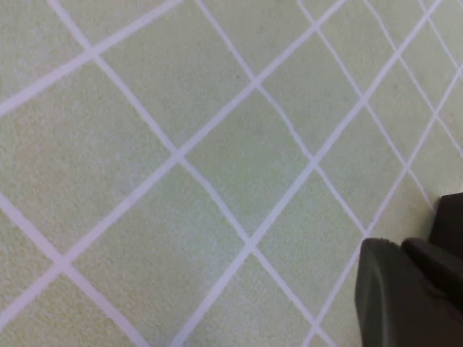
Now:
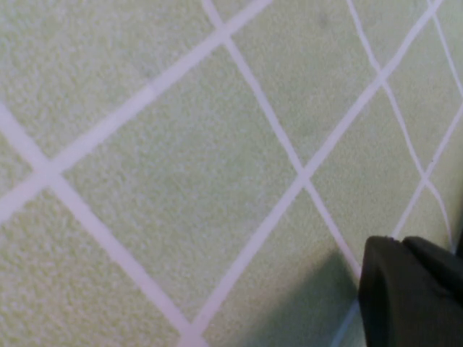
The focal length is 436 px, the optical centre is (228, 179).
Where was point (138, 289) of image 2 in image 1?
[124, 334]
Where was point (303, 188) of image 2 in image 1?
[250, 253]
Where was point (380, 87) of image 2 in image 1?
[313, 169]
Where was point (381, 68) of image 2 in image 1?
[313, 155]
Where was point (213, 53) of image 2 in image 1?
[172, 170]
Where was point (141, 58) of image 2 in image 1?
[121, 182]
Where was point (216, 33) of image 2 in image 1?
[174, 156]
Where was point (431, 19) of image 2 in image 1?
[363, 108]
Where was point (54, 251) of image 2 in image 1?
[68, 312]
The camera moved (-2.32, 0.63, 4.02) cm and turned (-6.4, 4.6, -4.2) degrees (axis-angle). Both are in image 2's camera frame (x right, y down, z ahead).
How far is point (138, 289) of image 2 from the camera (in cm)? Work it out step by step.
In image 1: (124, 334)
Lens distortion: small
With the camera's turn undone = (124, 334) rotated by (6.4, -4.6, 4.2) degrees = (81, 275)
Parallax in x = 81 − 138 = -57 px
Pixels from centre = 81 − 228 = -147 px
Depth = (focal length × move right − pixels from centre × move ahead) ÷ parallax = (436 × (-2.32) − (-147) × 4.02) ÷ (-57) = (-1011.52 − (-590.94)) ÷ (-57) = -420.58 ÷ (-57) = 7.4 cm
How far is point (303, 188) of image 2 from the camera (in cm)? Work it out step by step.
In image 1: (250, 253)
Lens distortion: small
With the camera's turn undone = (250, 253) rotated by (6.4, -4.6, 4.2) degrees = (211, 204)
Parallax in x = 211 − 303 = -92 px
Pixels from centre = 211 − 228 = -17 px
Depth = (focal length × move right − pixels from centre × move ahead) ÷ parallax = (436 × (-2.32) − (-17) × 4.02) ÷ (-92) = (-1011.52 − (-68.34)) ÷ (-92) = -943.18 ÷ (-92) = 10.3 cm
